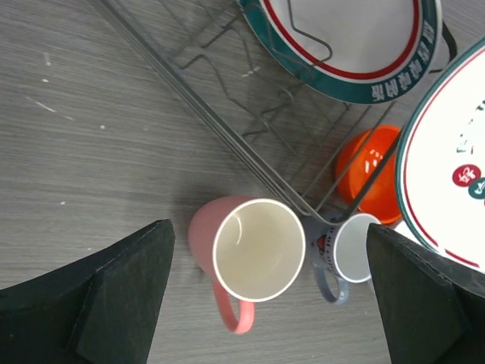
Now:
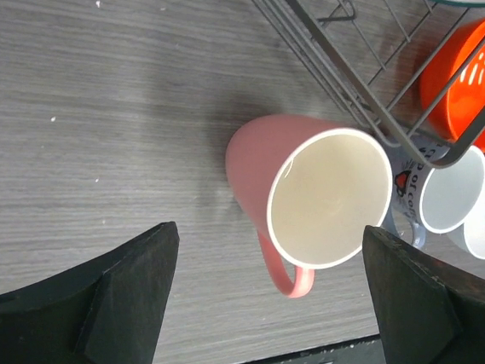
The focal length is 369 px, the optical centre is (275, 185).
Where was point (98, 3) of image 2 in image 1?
[102, 127]
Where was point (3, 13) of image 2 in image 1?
[40, 134]
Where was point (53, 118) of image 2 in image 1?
[62, 203]
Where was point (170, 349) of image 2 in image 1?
out of view
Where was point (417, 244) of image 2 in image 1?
[342, 294]
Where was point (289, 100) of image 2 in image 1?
[236, 188]
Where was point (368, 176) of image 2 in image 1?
[289, 234]
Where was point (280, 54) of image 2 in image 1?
[227, 157]
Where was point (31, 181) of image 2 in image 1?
[40, 249]
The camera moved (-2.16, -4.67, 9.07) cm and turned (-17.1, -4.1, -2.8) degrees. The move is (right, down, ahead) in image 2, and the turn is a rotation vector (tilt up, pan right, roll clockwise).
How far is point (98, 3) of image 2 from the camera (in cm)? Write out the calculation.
Match in image 1: (102, 127)
Lens distortion: small
Without the rotation = (102, 127) rotated by (17.1, 4.1, 2.8) degrees = (124, 0)
Shift in x = 124 - 98 = 26 px
Pixels from centre = 124 - 275 = -151 px
Depth = (focal length * move right - pixels from centre * move ahead) / shift = (369 * (-2.16) - (-151) * 9.07) / 26 = (-797.04 - (-1369.57)) / 26 = 572.53 / 26 = 22.0 cm
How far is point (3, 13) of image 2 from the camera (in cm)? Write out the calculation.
Match in image 1: (40, 134)
Lens distortion: small
Without the rotation = (40, 134) rotated by (17.1, 4.1, 2.8) degrees = (61, 6)
Shift in x = 61 - 3 = 58 px
Pixels from centre = 61 - 275 = -214 px
Depth = (focal length * move right - pixels from centre * move ahead) / shift = (369 * (-2.16) - (-214) * 9.07) / 58 = (-797.04 - (-1940.98)) / 58 = 1143.94 / 58 = 19.7 cm
